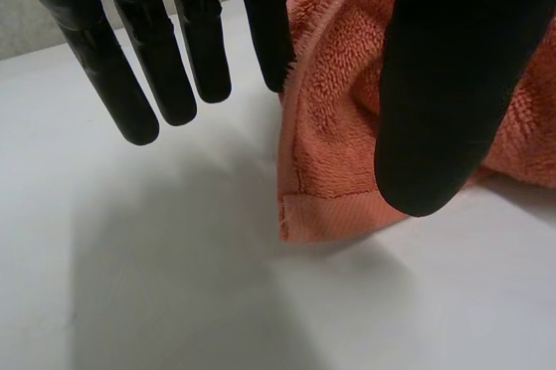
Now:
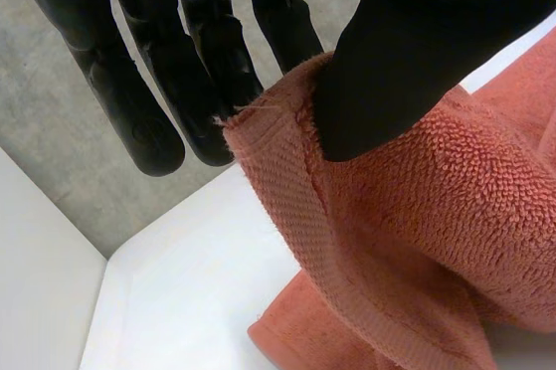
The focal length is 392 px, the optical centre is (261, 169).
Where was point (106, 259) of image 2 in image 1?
out of view
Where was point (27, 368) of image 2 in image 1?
out of view
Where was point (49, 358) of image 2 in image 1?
out of view
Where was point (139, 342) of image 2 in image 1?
out of view
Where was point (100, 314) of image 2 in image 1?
out of view
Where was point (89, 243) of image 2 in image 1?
out of view
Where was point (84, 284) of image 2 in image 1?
out of view
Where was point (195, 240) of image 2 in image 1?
out of view
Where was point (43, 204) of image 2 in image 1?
out of view
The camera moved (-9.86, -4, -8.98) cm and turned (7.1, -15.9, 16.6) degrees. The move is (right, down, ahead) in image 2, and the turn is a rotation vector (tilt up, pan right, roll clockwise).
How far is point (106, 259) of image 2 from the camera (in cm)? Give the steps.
Same point in image 1: out of view, so can't triangulate
Depth by eye ≈ 74.4 cm
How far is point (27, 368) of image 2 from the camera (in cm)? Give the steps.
Same point in image 1: out of view, so can't triangulate
Depth by eye ≈ 41.2 cm
